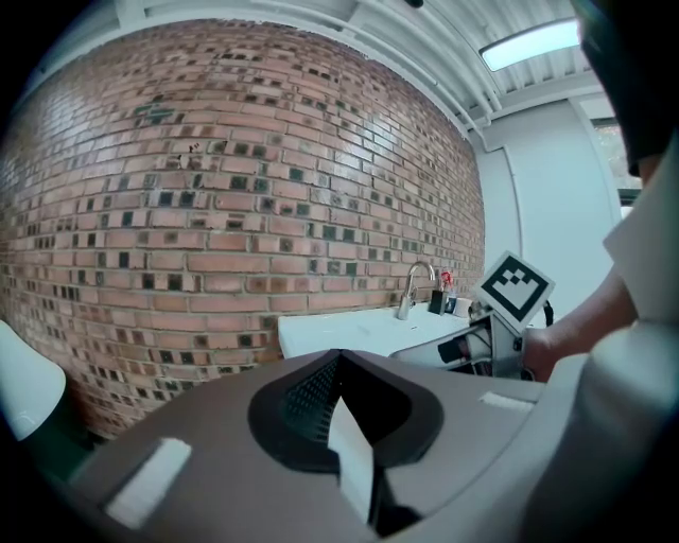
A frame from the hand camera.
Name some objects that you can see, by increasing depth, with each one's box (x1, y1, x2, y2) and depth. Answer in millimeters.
1. white sink: [278, 303, 468, 357], 536 mm
2. silver faucet: [397, 261, 435, 320], 636 mm
3. white cup: [453, 298, 472, 318], 721 mm

